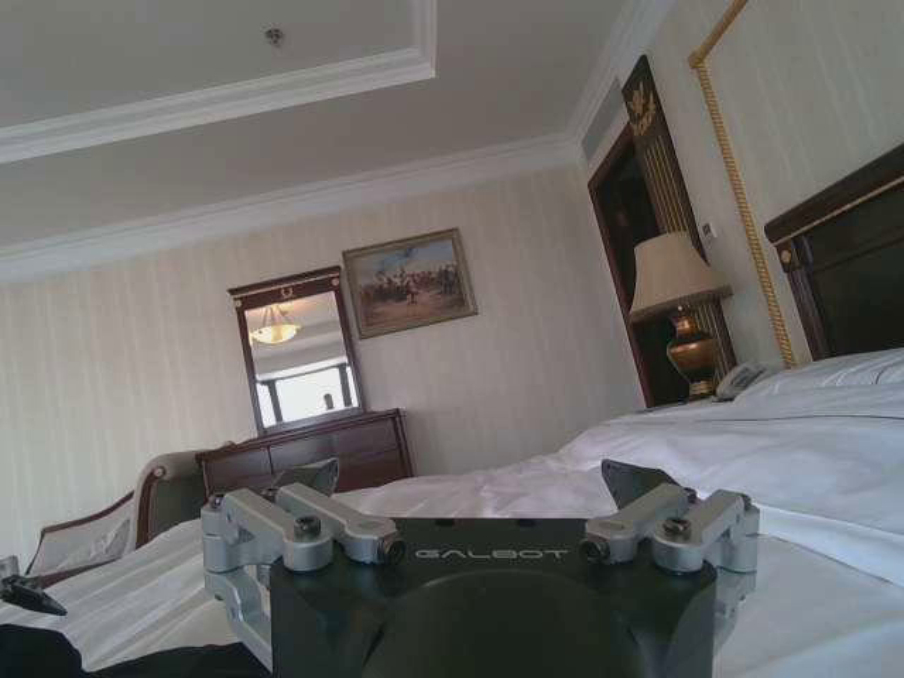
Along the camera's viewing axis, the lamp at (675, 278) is 2.25m out.
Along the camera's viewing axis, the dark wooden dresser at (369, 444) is 3.04m out.
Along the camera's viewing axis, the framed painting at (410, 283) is 3.64m out.
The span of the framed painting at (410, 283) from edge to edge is 0.77m.
